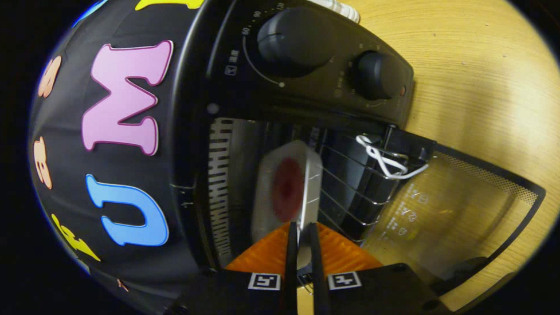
closer one? pixel (x=369, y=24) / pixel (x=324, y=58)
That would be pixel (x=324, y=58).
How far away does pixel (x=384, y=109) sit from the point where this was shot? Roughly is fine.
It's roughly 118 millimetres from the lens.
Where along the depth axis is pixel (x=380, y=225), counting from the camera? Roughly is fine.
It's 184 millimetres away.
distance from camera to pixel (x=434, y=262)? Roughly is fine.
Approximately 110 millimetres.
Is pixel (x=280, y=45) further away from the camera than pixel (x=411, y=203)?
no
If I drew a straight line from pixel (x=411, y=203) to pixel (x=369, y=24), how long would it be? Roughly is fine.
About 274 millimetres.
